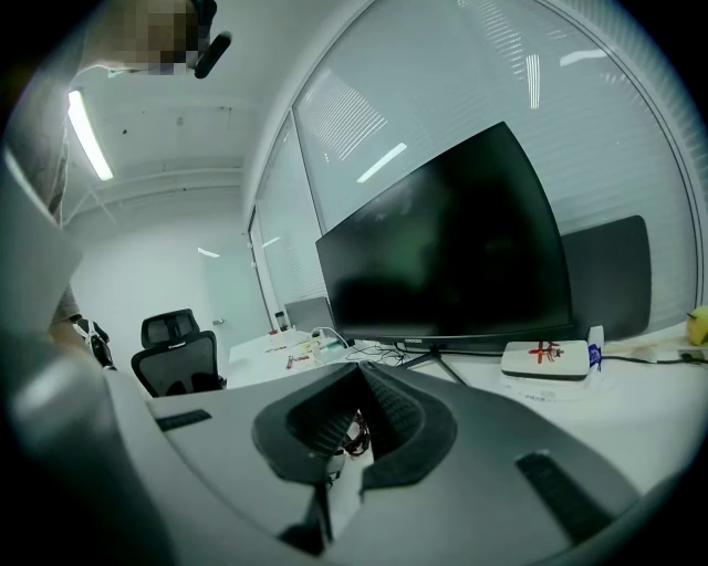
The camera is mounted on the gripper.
What distance separates the surface at <395, 331> from the camera?
Answer: 40.3 centimeters
Give me the direct distance from the surface at <368, 237> to the surface at <364, 157>.
Answer: 39.1 centimeters
what depth is the surface at <368, 237> at
Answer: 41.7 centimeters
Could you estimate how far the surface at <364, 157> is from the camera?
Answer: 55.8 centimeters
Okay, the surface at <483, 154> versus the surface at <272, 157>: which one's closer to the camera?
Answer: the surface at <483, 154>
